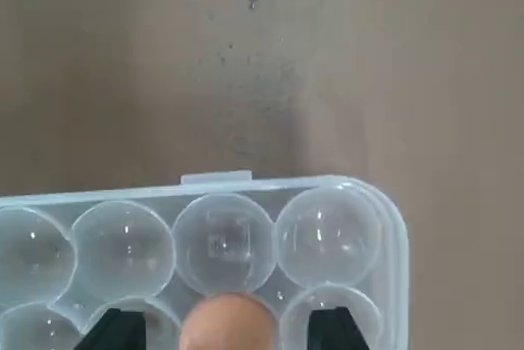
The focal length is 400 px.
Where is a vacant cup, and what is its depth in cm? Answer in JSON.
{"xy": [223, 233], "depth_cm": 19.2}
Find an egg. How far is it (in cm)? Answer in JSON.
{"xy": [227, 332], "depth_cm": 17.1}
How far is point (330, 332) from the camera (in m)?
0.113
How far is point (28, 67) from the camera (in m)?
0.196
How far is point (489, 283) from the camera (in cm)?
21.2
